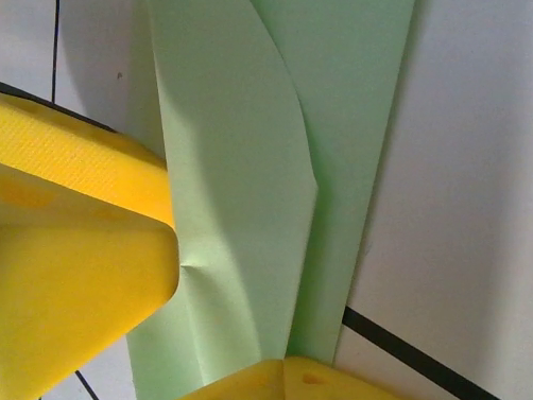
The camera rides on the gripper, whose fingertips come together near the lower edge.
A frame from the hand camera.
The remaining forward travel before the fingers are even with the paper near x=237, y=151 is 0.023 m.
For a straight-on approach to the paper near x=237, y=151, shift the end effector 0.010 m left and 0.046 m up.
